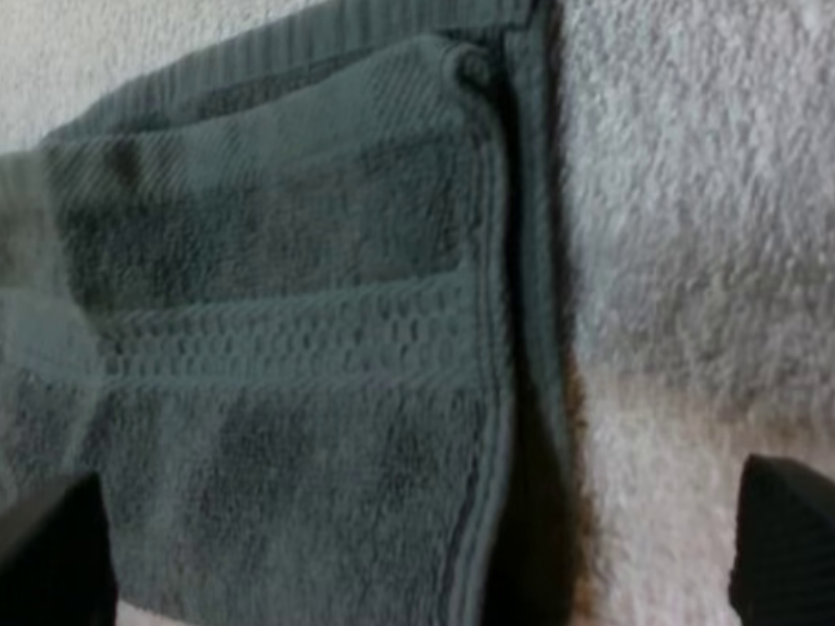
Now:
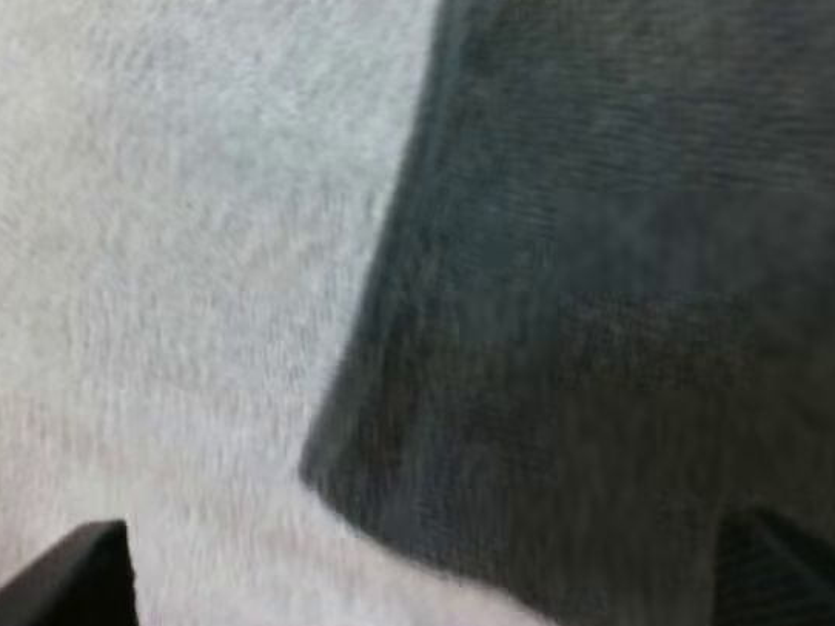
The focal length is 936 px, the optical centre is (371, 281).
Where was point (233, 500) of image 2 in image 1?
hidden
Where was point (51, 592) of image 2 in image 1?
on the gripper
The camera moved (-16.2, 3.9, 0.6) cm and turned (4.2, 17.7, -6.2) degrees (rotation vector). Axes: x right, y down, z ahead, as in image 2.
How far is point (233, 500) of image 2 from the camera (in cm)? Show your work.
In image 1: hidden, so can't triangulate
Depth ~ 27.9 cm
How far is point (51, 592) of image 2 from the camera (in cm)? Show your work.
In image 1: it moves with the camera, so can't triangulate
Depth ~ 7.2 cm
